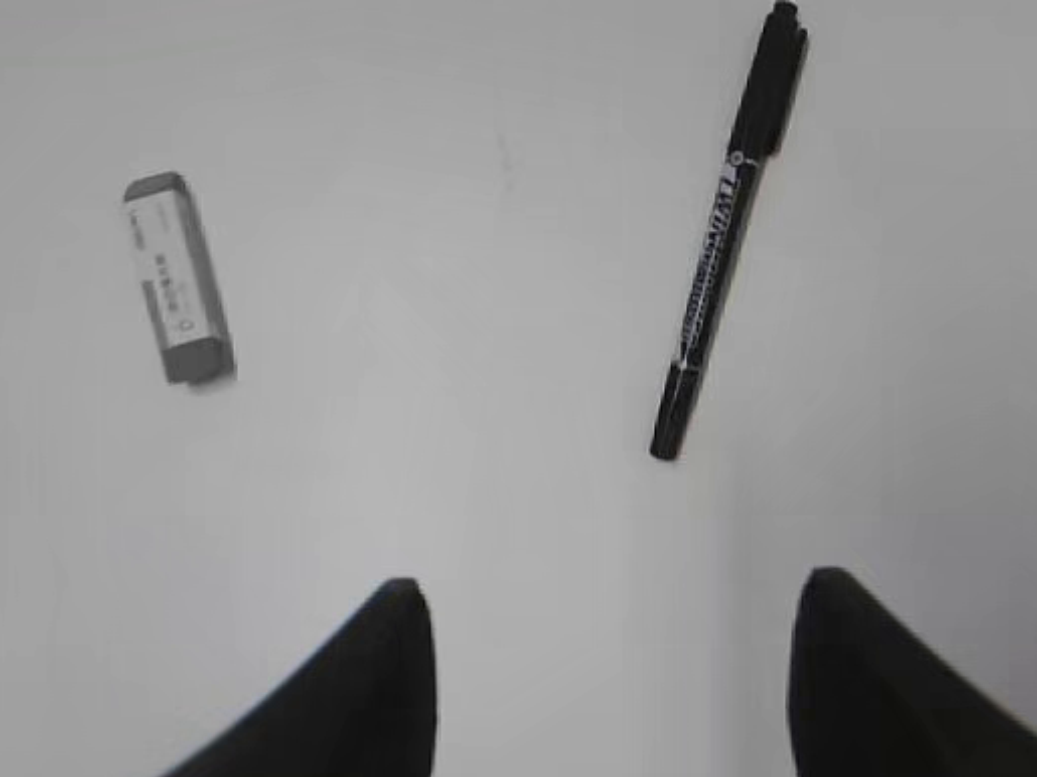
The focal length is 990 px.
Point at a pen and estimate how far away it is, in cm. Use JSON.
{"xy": [772, 79], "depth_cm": 28.2}
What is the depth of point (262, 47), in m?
0.297
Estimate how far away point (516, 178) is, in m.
0.292
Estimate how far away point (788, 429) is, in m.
0.284
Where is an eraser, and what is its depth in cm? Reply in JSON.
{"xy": [172, 260], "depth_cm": 28.2}
